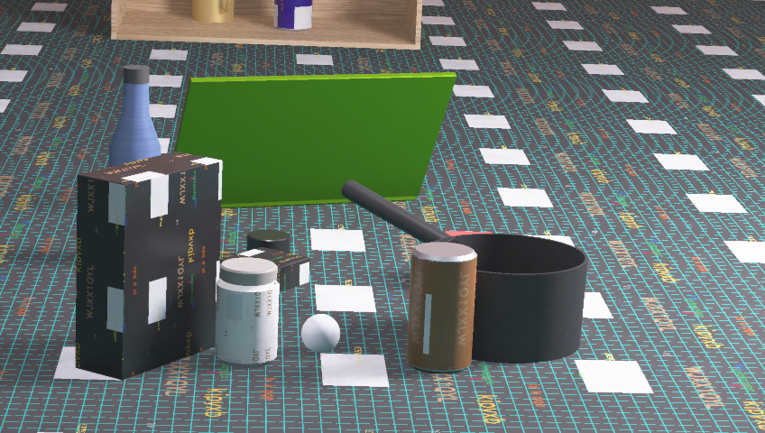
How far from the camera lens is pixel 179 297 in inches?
87.40

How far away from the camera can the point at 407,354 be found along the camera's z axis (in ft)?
7.373

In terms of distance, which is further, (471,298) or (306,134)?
(306,134)

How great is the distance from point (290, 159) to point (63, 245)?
1.118 feet

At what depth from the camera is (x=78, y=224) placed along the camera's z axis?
2161 mm

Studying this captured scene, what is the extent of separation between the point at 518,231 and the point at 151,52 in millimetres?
1363

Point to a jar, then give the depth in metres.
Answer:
[246, 312], 2.201 metres

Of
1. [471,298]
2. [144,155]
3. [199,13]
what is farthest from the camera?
[199,13]

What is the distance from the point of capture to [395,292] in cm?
251.6

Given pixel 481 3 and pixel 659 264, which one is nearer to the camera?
pixel 659 264

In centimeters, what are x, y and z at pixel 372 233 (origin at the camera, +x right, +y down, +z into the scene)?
(-1.3, 2.1, 278.1)

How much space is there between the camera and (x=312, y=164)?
2.862 meters

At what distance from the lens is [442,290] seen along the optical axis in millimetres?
2204

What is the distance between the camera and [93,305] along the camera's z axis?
2.168m

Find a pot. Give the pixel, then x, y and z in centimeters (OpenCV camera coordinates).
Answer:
(508, 300), at (12.8, 8.6, 225.6)

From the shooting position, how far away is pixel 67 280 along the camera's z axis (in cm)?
250.5

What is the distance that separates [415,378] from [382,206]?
0.980 ft

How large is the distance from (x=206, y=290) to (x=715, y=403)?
1.717 feet

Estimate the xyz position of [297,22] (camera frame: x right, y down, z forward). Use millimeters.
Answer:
(-163, -373, 4253)
